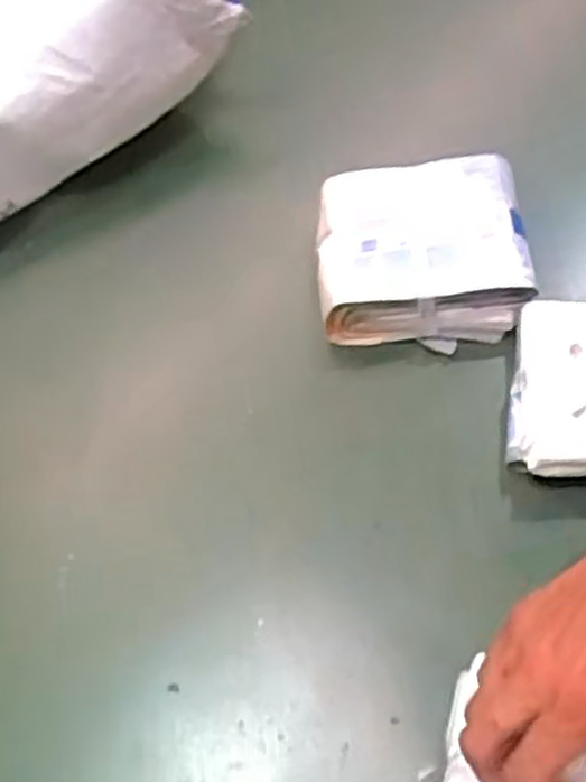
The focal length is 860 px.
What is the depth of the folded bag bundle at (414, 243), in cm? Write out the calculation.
Endpoints: (316, 254), (531, 255)
Actual size ≈ 18.1 cm
Size in the image = sqrt((531 - 316)^2 + (255 - 254)^2) = 215 px
Distance = focal length * actual size / size in the image = 860 * 18.1 / 215 = 72.4 cm
